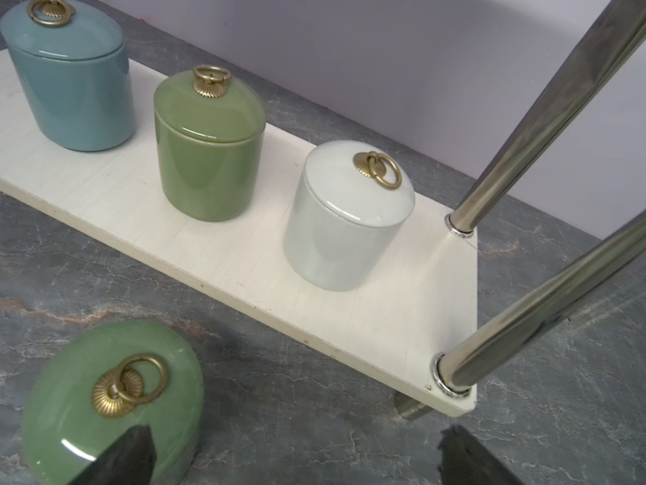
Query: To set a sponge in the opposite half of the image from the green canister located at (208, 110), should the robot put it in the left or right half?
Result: Right
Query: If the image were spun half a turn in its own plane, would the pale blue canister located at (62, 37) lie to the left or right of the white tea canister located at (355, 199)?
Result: Right
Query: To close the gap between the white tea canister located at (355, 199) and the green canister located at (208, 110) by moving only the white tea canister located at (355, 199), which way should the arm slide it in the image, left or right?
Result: Left
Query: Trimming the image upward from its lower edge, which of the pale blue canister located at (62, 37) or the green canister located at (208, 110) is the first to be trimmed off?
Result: The green canister
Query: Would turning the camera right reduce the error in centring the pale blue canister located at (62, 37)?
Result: No
